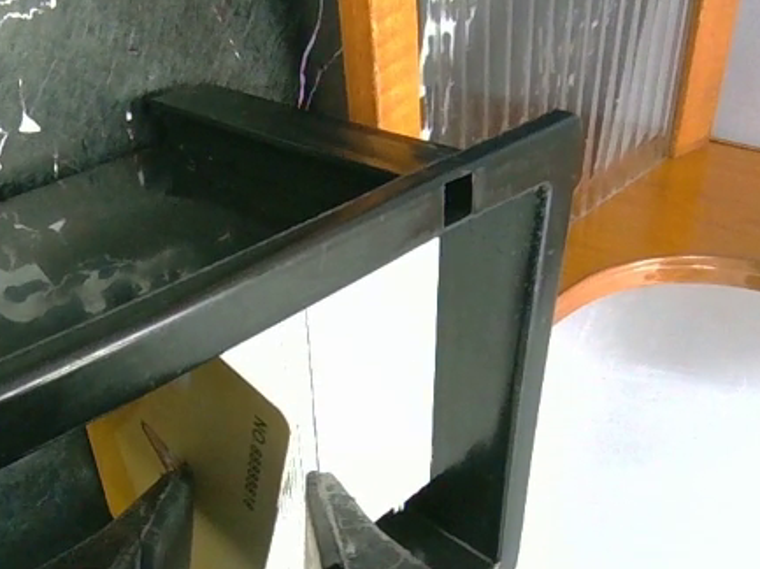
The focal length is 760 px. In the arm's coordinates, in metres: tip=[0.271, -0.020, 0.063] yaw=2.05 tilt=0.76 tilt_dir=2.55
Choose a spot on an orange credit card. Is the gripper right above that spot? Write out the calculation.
Orange credit card: at (222, 480)
Where the gripper would land: (243, 487)
Offset right in the picture: about -0.005 m
Offset up in the picture: about 0.005 m
Picture right, in the arm's axes = (cos(yaw), sin(yaw)) = (cos(2.05), sin(2.05)) = (-0.461, 0.887)
Picture up, in the arm's axes = (-sin(yaw), cos(yaw)) = (-0.887, -0.461)
Move = offset right * picture right + offset up * picture up = -0.005 * (-0.461, 0.887) + 0.005 * (-0.887, -0.461) = (-0.002, -0.007) m
New position = tip + move = (0.271, -0.020) + (-0.002, -0.007) = (0.269, -0.027) m
Length of the move = sqrt((-0.002)^2 + (-0.007)^2) = 0.007 m
Lined up (within 0.02 m)? 0.007 < 0.02, so yes
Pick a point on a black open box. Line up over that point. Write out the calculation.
Black open box: at (241, 302)
Where the gripper would land: (243, 487)
Offset right in the picture: about -0.018 m
Offset up in the picture: about 0.053 m
Picture right, in the arm's axes = (cos(yaw), sin(yaw)) = (cos(2.05), sin(2.05)) = (-0.461, 0.887)
Picture up, in the arm's axes = (-sin(yaw), cos(yaw)) = (-0.887, -0.461)
Move = offset right * picture right + offset up * picture up = -0.018 * (-0.461, 0.887) + 0.053 * (-0.887, -0.461) = (-0.039, -0.040) m
New position = tip + move = (0.271, -0.020) + (-0.039, -0.040) = (0.232, -0.060) m
Length of the move = sqrt((-0.039)^2 + (-0.040)^2) = 0.056 m
Already lined up (within 0.02 m)? 0.056 >= 0.02, so no
